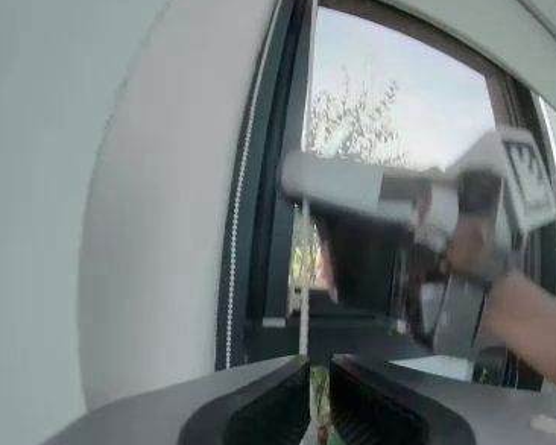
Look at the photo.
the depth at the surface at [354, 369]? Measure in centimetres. about 8.2 cm
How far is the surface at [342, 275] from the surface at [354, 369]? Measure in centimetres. about 7.5 cm
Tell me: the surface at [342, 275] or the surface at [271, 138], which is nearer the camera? the surface at [342, 275]
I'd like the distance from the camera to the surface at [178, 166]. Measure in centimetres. about 27.9 cm
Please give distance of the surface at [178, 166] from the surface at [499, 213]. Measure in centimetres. about 31.2 cm
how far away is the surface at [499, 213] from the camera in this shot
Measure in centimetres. about 9.0 cm
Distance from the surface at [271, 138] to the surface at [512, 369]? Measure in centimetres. about 82.7 cm
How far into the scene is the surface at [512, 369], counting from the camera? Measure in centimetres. about 35.2 cm
